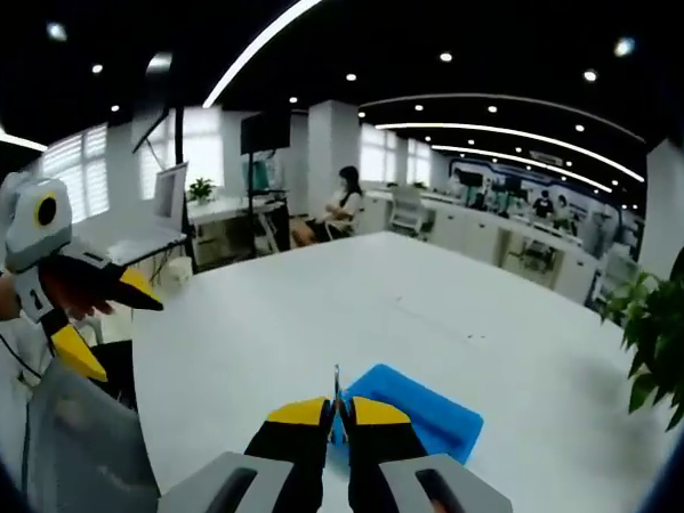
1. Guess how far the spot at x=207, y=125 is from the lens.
340.0 centimeters
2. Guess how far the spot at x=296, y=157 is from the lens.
461.4 centimeters
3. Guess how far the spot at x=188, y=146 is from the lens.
329.4 centimeters
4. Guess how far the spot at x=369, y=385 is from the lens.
29.2 centimeters
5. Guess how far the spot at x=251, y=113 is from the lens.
379.7 centimeters
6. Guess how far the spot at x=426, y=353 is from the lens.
39.5 centimeters
